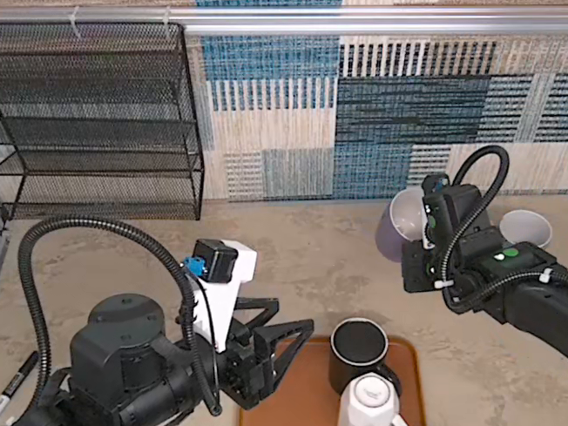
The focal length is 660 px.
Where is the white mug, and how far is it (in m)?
(369, 402), 0.848 m
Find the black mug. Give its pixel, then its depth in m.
(358, 344), 0.922 m
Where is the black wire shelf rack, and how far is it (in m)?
(40, 105), 1.106 m
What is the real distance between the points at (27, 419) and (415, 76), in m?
0.82
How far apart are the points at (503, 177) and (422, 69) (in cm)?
42.1
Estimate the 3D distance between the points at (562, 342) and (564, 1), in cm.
61.0
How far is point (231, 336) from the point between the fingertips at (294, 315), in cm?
9.6
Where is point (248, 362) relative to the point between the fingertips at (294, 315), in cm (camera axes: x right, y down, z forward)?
-3.9, 3.3, -9.4
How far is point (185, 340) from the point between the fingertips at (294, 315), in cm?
13.3
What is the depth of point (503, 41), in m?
1.03
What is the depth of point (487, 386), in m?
0.99
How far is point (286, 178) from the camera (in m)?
1.24
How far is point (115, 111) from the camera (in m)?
1.12
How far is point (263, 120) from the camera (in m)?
1.14
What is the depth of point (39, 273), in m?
1.14
